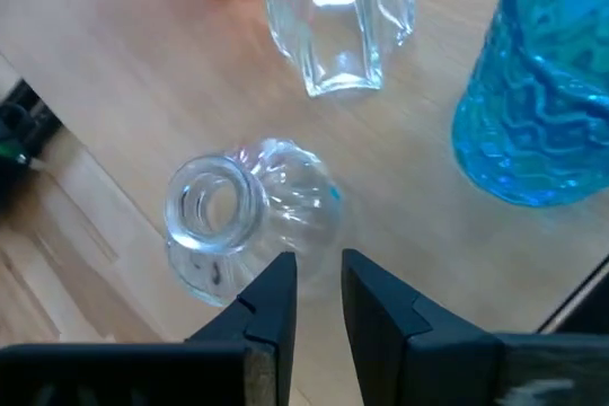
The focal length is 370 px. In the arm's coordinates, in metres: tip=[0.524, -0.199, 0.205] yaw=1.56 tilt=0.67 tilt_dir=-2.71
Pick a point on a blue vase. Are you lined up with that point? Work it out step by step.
Blue vase: at (545, 129)
Going straight down, the gripper lands at: (348, 273)
Error right in the image ~ 0.060 m
Error up in the image ~ 0.033 m
Image right, in the arm's axes = (cos(yaw), sin(yaw)) = (cos(1.56), sin(1.56)) = (0.011, 1.000)
Image up, in the arm's axes = (-sin(yaw), cos(yaw)) = (-1.000, 0.011)
Move = error right * image right + error up * image up = 0.060 * (0.011, 1.000) + 0.033 * (-1.000, 0.011) = (-0.032, 0.060) m
New position = tip + move = (0.524, -0.199) + (-0.032, 0.060) = (0.492, -0.139) m
Distance to move = sqrt((-0.032)**2 + 0.060**2) = 0.068 m
Lined up (within 0.02 m)? 0.068 >= 0.02, so no
